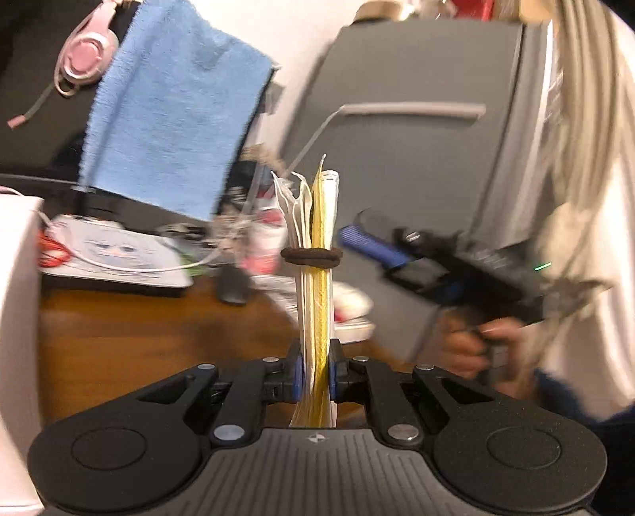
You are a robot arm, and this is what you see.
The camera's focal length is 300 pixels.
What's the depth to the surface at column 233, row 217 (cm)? I'd estimate 61 centimetres.
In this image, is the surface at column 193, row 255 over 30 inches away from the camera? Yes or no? no
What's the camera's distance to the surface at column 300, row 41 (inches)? Around 25 inches.
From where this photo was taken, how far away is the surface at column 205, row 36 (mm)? Somewhere near 371 millimetres.
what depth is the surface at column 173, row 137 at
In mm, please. Around 443 millimetres.
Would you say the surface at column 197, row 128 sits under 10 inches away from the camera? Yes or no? no
